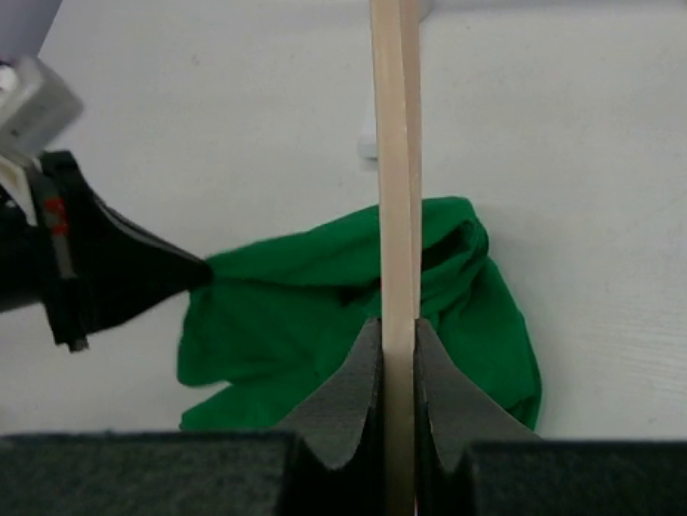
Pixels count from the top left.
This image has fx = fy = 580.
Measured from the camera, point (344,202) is 552 millimetres away.
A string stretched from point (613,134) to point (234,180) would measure 374 millimetres.
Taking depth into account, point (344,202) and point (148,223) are 236 millimetres apart.
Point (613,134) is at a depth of 455 millimetres.
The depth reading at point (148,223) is 656 millimetres.
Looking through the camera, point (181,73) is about 717 millimetres away.
